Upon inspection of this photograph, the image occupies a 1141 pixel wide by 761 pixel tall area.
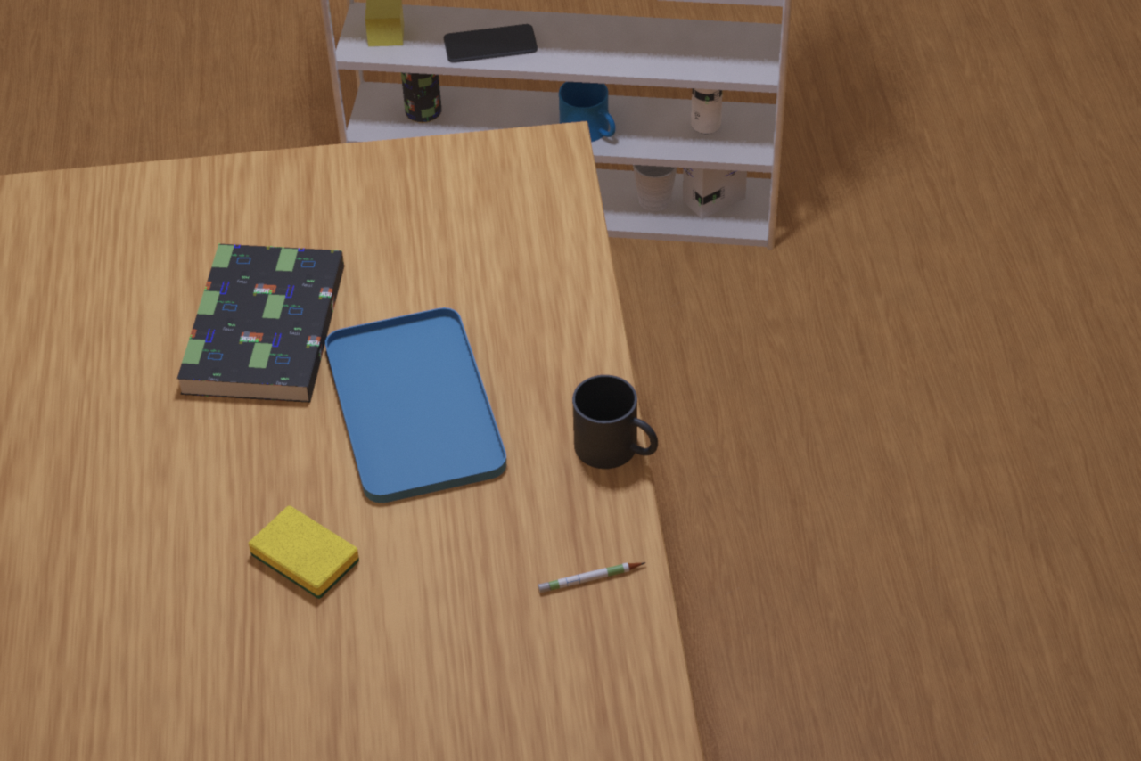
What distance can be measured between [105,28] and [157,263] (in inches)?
60.76

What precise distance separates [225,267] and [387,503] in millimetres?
451

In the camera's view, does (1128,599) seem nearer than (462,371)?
No

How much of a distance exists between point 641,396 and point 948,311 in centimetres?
57.5

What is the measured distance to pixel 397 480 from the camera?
8.233 ft

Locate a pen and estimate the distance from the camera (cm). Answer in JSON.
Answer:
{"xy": [587, 576], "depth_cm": 239.6}

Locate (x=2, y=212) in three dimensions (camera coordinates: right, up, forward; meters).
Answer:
(-0.796, 0.235, 2.857)

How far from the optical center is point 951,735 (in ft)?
9.828

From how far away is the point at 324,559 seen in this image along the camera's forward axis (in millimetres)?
2404

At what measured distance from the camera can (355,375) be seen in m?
2.629

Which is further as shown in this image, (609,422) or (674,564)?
(674,564)

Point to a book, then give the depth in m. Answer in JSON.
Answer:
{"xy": [262, 323], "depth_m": 2.657}

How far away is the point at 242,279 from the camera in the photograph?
8.902ft

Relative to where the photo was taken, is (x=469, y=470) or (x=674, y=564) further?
(x=674, y=564)

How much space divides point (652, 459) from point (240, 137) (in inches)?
44.44

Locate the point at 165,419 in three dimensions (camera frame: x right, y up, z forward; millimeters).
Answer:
(-515, -49, 2590)

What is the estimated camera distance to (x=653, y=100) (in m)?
3.675

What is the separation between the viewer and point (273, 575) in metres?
2.420

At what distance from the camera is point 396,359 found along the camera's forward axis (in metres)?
2.647
